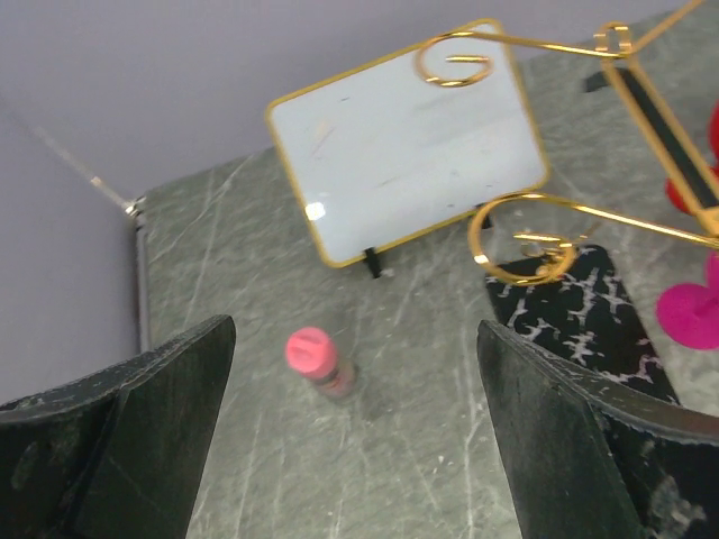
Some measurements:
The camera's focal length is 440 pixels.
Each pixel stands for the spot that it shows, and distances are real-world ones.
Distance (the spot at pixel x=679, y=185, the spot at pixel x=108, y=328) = 59.6 cm
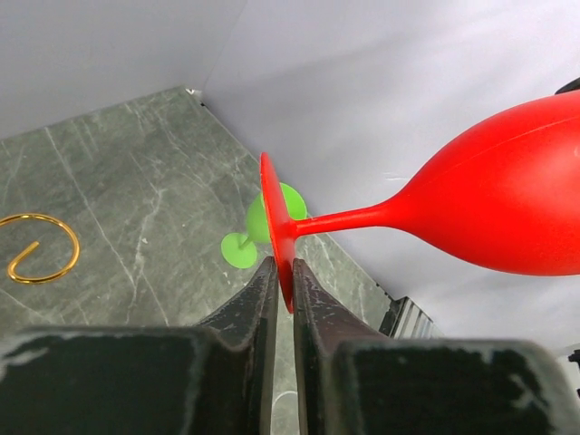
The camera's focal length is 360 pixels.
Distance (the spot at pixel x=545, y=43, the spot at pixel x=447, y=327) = 62.2 cm
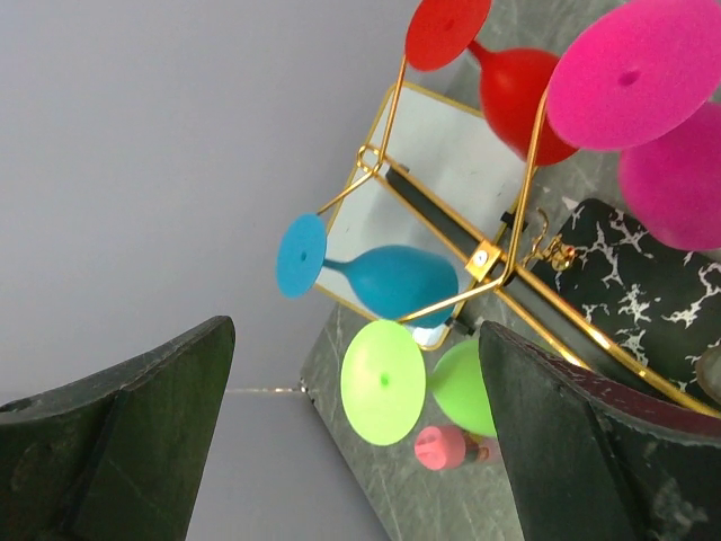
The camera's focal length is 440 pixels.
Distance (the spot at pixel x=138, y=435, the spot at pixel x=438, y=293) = 36.4 cm
